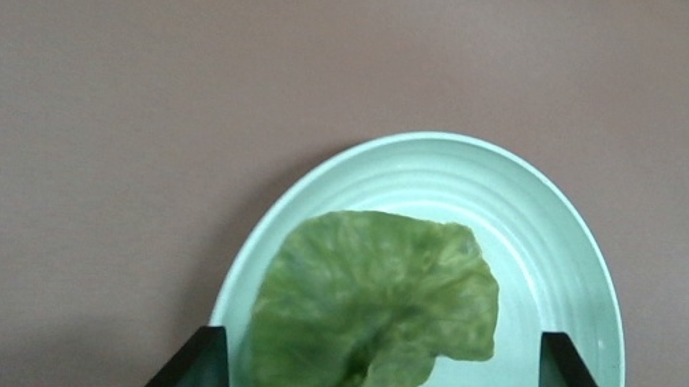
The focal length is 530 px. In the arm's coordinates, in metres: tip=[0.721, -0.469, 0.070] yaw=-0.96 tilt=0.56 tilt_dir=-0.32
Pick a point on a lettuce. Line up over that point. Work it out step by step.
Lettuce: at (369, 294)
Where the gripper would land: (342, 344)
Gap right in the image ≈ 0.010 m
Gap up in the image ≈ 0.019 m
Image right, in the arm's axes = (cos(yaw), sin(yaw)) = (cos(-0.96), sin(-0.96)) = (0.574, -0.819)
Image up, in the arm's axes = (-sin(yaw), cos(yaw)) = (0.819, 0.574)
Move = gap right × image right + gap up × image up = 0.010 × (0.574, -0.819) + 0.019 × (0.819, 0.574) = (0.021, 0.003) m
Goal = tip + move = (0.721, -0.469) + (0.021, 0.003) = (0.742, -0.466) m
Distance to move = √(0.021² + 0.003²) = 0.021 m
Lined up before moving (within 0.02 m)? 0.021 ≥ 0.02, so no
